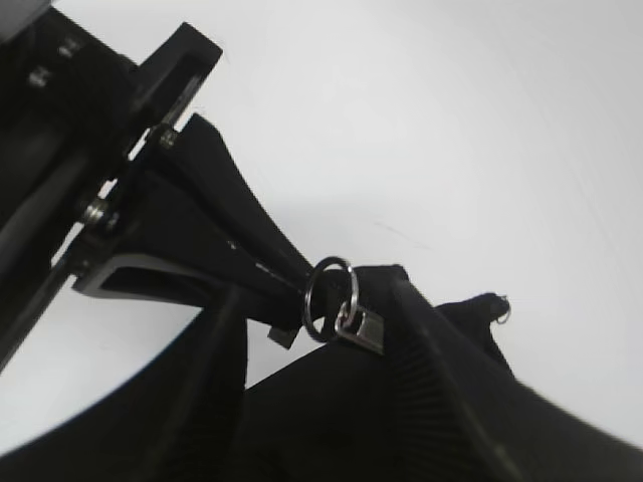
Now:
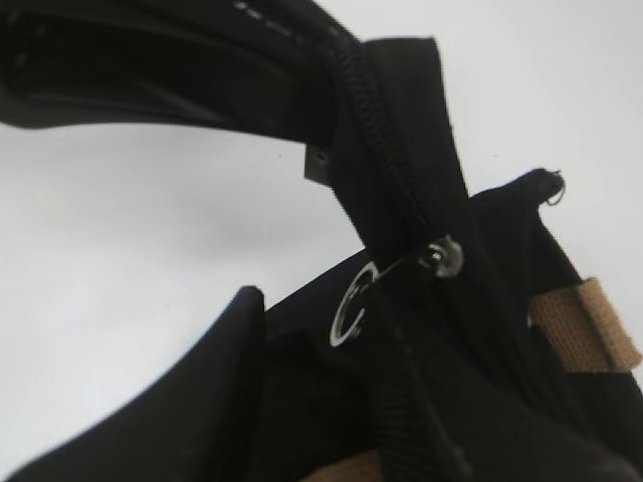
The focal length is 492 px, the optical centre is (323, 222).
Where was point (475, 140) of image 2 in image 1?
[433, 242]
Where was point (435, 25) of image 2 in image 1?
[402, 139]
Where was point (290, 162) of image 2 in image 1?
hidden
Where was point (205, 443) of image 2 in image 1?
on the gripper
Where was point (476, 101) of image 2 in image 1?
[435, 208]
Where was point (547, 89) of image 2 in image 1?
[495, 203]
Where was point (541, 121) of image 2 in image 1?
[489, 230]
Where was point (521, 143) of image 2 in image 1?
[473, 248]
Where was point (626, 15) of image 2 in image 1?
[563, 145]
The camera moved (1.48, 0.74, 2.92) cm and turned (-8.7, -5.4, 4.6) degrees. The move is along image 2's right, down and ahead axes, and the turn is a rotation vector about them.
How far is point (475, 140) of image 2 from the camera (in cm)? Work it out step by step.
Match in image 1: (433, 242)
Lens distortion: small
Corrected for the turn = (433, 242) rotated by (8.7, 5.4, -4.6) degrees = (482, 155)
Parallax in y = 155 - 140 = 15 px
Pixels from centre = 155 - 222 = -67 px
Depth = (focal length × move down - pixels from centre × move ahead) / parallax = (492 × 0.74 - (-67) × 2.92) / 15 = (364.08 - (-195.64)) / 15 = 559.72 / 15 = 37.3 cm
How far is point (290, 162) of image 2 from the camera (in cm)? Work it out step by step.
Match in image 1: hidden, so can't triangulate
Depth by eye ≈ 33.7 cm
